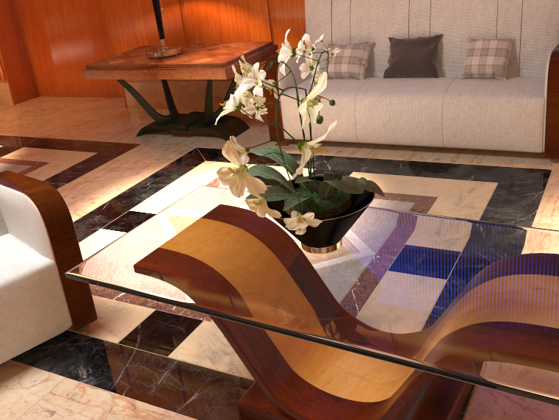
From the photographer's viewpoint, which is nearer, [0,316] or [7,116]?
[0,316]

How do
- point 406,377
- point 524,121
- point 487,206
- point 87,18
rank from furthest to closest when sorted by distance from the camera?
1. point 87,18
2. point 524,121
3. point 487,206
4. point 406,377

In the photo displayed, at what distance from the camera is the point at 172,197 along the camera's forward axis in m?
3.76

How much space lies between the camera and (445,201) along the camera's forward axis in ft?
10.9

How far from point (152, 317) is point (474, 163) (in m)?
2.07

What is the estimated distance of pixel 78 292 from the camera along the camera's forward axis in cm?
247

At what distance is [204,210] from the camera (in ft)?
7.53

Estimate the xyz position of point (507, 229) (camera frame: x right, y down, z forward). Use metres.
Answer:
(0.66, 0.05, 1.93)

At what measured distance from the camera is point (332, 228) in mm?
1806

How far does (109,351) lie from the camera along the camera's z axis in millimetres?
2426

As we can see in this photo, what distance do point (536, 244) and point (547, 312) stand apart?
336 millimetres

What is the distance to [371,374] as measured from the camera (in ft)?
6.62

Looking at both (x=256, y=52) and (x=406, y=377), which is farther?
(x=256, y=52)

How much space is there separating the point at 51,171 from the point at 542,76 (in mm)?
3207

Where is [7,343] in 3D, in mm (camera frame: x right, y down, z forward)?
(-979, 482, 2313)

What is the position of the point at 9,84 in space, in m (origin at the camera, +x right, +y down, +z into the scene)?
(-2.77, -1.28, 6.50)

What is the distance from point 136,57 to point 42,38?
2243mm

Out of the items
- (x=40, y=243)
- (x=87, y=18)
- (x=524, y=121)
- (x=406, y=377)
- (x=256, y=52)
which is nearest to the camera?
(x=406, y=377)

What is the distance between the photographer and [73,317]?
249 centimetres

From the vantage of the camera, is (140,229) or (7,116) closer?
(140,229)

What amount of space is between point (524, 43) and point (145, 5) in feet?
9.86

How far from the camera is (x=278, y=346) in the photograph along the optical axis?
2003 mm

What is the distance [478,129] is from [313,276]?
2.23 m
